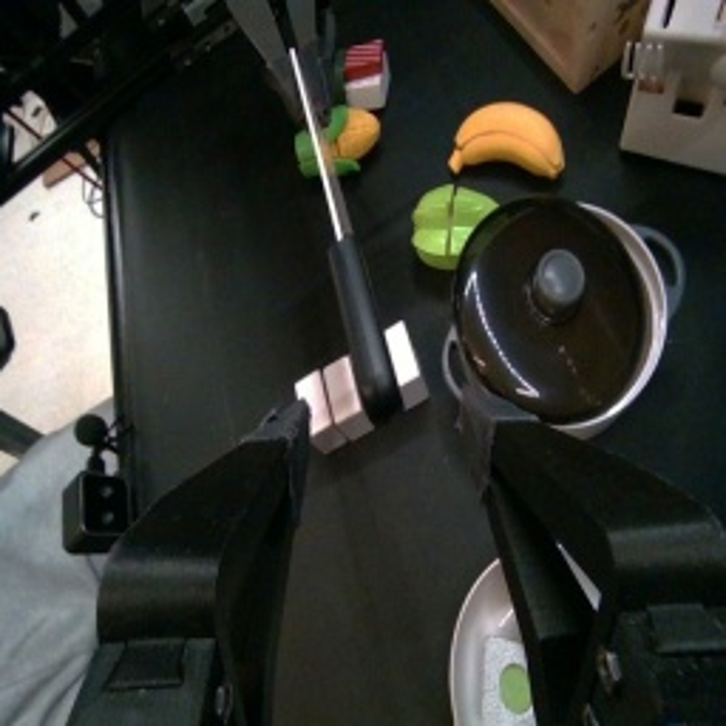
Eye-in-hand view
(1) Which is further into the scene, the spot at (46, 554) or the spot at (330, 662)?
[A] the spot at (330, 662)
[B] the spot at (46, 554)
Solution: B
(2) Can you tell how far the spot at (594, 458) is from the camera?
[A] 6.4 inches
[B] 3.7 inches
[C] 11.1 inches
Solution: B
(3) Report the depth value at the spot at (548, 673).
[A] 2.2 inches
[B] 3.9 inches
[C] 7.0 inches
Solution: B
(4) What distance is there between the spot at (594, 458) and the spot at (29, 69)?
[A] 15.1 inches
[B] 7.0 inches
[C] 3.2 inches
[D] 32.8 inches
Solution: D
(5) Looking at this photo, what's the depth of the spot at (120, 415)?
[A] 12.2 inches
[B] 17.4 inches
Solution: B
